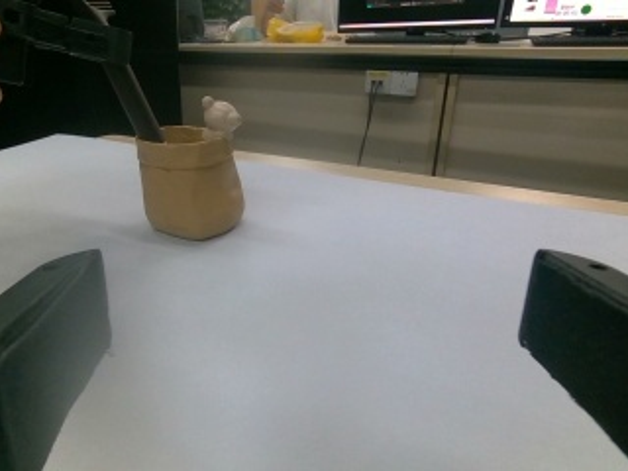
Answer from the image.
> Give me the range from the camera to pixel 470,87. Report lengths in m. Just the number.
1.4
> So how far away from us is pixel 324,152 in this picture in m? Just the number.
1.6
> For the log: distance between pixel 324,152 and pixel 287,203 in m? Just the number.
1.3
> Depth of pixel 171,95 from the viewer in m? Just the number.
1.4
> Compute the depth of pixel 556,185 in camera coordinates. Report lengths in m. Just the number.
1.4
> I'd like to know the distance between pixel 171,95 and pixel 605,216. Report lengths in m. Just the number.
1.4
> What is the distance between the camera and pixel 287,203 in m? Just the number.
0.4
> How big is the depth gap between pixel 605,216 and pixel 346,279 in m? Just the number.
0.1
